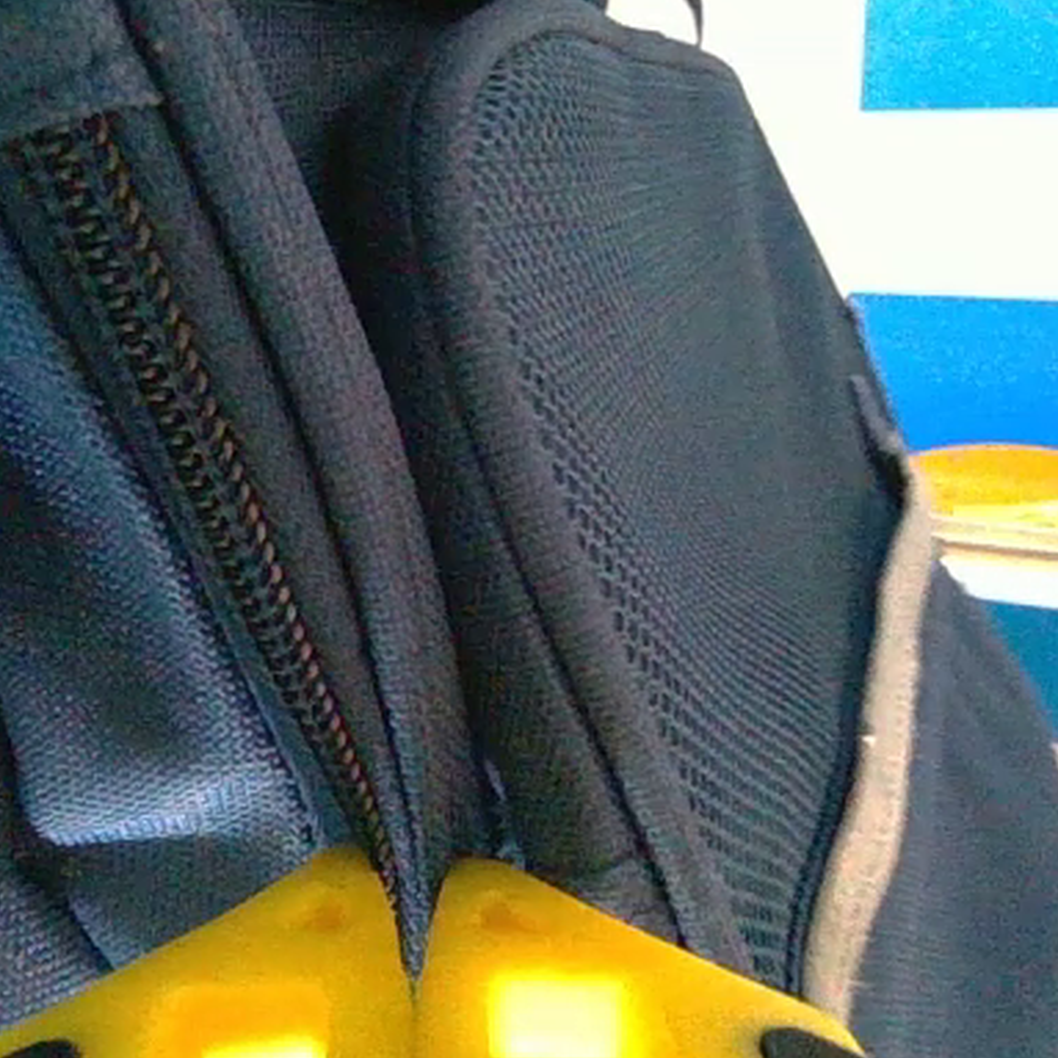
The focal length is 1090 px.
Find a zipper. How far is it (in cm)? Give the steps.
Pixel: (73, 169)
Edge pixels: (56, 129), (396, 903)
Size in the image = √((396 − 56)² + (903 − 129)²) = 845 px
Actual size ≈ 6.3 cm
Distance from the camera = focal length × actual size ÷ size in the image = 1090 × 6.3 ÷ 845 = 8.1 cm
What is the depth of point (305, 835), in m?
0.10
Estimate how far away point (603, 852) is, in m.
0.09
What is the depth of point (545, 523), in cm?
9.9
